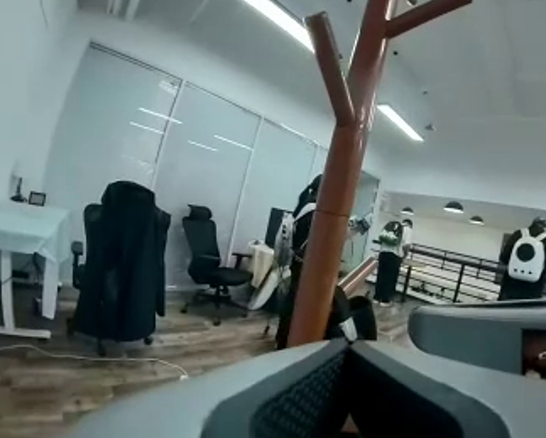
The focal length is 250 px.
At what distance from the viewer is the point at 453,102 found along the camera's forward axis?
10.595ft

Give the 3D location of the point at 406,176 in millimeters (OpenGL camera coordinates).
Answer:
(2563, 850, -4456)

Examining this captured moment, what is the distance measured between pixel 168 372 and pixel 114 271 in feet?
2.339

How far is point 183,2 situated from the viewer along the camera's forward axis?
7.708ft

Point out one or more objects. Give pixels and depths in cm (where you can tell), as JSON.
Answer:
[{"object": "white desk", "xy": [14, 237]}, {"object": "dark office chair", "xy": [122, 264], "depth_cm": 155.9}]

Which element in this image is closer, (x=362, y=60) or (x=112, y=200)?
(x=362, y=60)

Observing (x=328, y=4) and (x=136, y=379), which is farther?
(x=328, y=4)

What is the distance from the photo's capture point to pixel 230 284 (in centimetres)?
250.3

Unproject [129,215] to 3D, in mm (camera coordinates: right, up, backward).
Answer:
(-880, 19, -1558)

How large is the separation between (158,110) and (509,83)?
4382mm

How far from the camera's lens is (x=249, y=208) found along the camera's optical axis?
3.402 metres

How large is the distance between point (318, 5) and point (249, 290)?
3.489 meters

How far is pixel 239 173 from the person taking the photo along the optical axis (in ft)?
10.583

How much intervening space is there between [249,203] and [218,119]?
1103 millimetres

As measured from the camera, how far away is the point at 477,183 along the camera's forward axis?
3.415 meters

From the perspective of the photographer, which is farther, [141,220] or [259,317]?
[259,317]

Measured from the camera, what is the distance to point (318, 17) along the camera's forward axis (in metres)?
0.144

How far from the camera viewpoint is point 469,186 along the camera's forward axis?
353.3 cm
